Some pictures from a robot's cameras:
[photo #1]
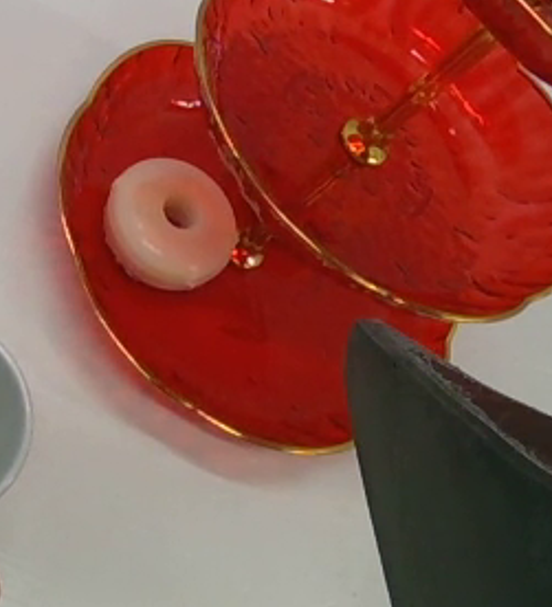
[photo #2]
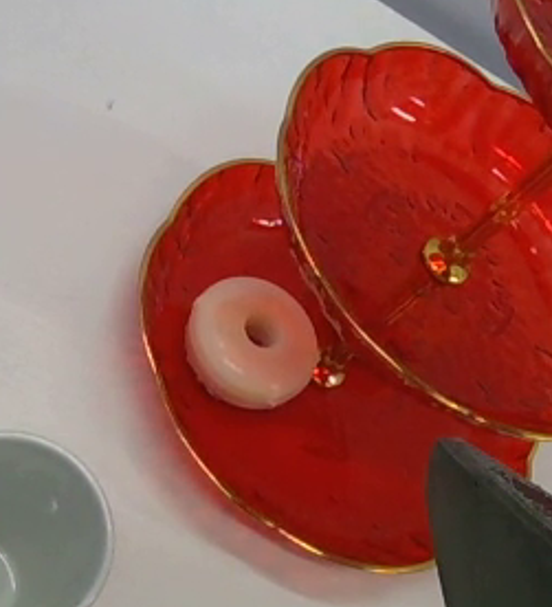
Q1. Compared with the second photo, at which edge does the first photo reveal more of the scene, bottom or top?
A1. bottom

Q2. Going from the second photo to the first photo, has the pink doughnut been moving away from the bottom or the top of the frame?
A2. the bottom

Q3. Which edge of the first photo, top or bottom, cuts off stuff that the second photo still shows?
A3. top

